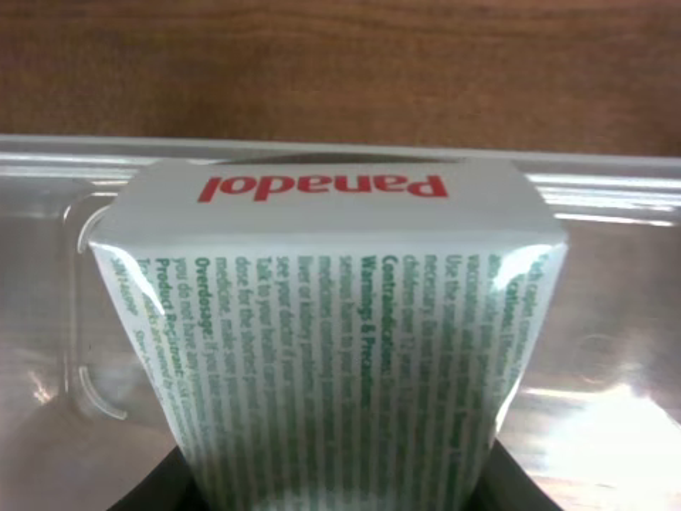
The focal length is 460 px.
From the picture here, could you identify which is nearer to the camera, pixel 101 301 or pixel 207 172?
pixel 207 172

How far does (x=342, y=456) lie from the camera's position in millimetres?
60

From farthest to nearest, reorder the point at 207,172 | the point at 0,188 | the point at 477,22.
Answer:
the point at 0,188 → the point at 477,22 → the point at 207,172

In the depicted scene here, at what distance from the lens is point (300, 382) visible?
5.5 centimetres

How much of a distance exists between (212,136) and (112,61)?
0.183ft

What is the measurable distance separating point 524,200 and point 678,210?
0.565 ft

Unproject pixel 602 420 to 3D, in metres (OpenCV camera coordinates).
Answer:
(0.109, 0.069, 0.197)

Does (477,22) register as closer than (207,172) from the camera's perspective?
No

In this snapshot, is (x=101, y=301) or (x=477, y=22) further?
(x=101, y=301)

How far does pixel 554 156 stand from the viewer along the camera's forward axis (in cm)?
18.7

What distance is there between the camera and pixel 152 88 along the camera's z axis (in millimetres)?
196

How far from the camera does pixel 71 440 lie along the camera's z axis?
21.8cm

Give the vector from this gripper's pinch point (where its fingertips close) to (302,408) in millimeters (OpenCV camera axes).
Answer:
(0, -16, -38)

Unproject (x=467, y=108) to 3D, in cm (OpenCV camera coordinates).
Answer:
(5.1, -5.9, 18.7)

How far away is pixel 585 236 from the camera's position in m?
0.19

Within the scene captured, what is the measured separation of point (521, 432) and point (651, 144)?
12.8 cm

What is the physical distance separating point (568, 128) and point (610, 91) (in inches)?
0.81

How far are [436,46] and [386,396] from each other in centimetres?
16.7

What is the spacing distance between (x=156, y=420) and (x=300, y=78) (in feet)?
0.55

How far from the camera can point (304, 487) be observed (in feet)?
0.21

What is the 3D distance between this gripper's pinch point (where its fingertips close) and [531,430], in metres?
0.14

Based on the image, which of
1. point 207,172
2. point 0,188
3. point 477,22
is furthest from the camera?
point 0,188

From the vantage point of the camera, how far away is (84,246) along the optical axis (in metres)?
0.21

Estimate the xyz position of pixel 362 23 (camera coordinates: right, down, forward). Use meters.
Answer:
(0.009, -0.094, 0.187)

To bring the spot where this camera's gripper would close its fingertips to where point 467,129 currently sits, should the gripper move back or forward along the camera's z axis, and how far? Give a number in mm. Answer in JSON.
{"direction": "forward", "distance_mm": 93}

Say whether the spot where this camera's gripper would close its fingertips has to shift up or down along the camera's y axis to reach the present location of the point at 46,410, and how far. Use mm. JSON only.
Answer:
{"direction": "down", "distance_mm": 42}

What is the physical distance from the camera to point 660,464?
0.647ft
